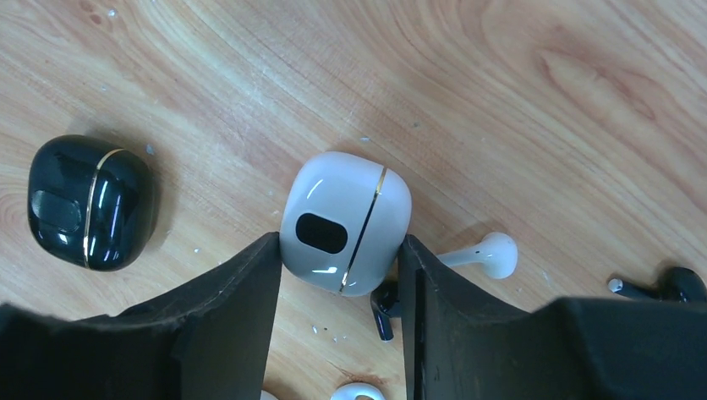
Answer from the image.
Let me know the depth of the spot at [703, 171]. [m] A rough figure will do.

0.13m.

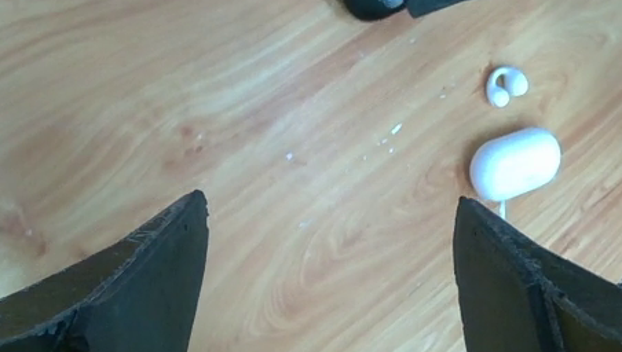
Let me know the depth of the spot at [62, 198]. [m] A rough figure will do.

0.29m.

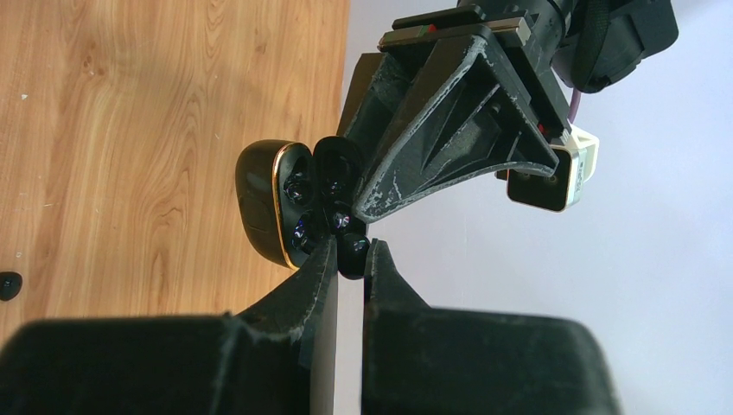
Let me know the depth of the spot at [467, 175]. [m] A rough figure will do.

0.17m.

